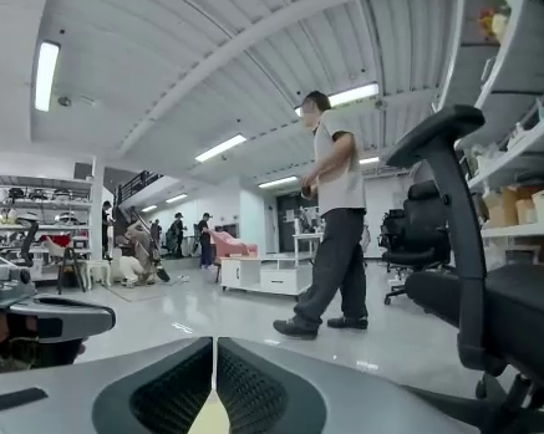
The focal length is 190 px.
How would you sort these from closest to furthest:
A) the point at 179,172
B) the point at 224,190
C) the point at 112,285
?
the point at 112,285
the point at 179,172
the point at 224,190

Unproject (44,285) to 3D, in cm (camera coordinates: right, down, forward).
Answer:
(-356.8, 97.3, 144.9)

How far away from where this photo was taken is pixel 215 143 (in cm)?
401.4

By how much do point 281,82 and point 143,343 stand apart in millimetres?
3458

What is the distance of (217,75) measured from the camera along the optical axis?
231.0cm

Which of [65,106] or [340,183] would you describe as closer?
[340,183]

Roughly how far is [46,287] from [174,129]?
3.64m

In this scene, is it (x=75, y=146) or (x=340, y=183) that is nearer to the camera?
(x=340, y=183)

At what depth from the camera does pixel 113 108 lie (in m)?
2.23

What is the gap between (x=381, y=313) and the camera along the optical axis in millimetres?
1359

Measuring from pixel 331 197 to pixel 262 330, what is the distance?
3.047 ft

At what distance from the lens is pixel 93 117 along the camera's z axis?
2.20m

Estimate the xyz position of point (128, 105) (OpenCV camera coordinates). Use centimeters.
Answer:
(-213.2, -194.4, 229.7)

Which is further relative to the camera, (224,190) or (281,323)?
(224,190)

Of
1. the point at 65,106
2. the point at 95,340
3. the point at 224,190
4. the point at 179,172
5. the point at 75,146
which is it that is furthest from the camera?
the point at 224,190

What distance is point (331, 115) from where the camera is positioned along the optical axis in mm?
1112

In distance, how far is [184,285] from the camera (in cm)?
244.7

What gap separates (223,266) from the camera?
2.17 m

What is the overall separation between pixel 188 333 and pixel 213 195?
16.632 feet

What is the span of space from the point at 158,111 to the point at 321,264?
121.54 inches

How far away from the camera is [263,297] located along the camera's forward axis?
1.94 m

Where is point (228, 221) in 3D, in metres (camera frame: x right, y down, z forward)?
(-1.237, 0.126, 5.327)

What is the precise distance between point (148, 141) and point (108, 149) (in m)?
0.97
